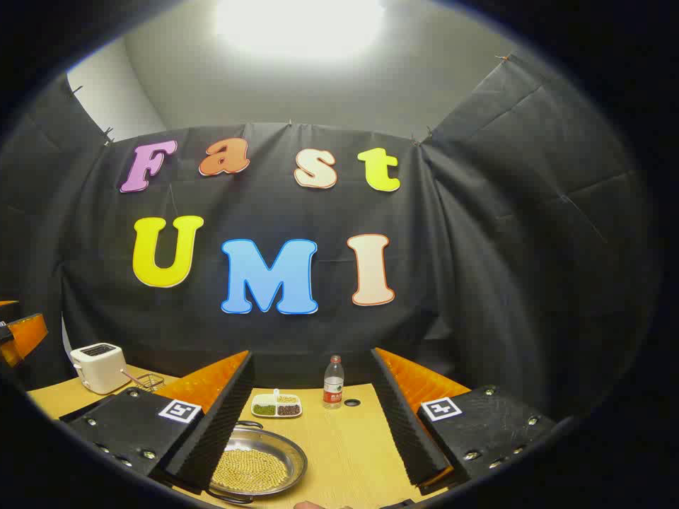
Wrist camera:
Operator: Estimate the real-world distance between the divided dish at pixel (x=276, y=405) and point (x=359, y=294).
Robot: About 54.2 cm.
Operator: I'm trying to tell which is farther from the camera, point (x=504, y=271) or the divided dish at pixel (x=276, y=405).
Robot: Point (x=504, y=271).
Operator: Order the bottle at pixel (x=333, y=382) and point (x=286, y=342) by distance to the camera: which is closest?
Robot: The bottle at pixel (x=333, y=382).
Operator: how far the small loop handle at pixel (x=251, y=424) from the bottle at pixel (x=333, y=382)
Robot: About 29.5 cm.
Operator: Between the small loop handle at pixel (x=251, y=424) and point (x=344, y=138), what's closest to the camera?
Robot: The small loop handle at pixel (x=251, y=424).
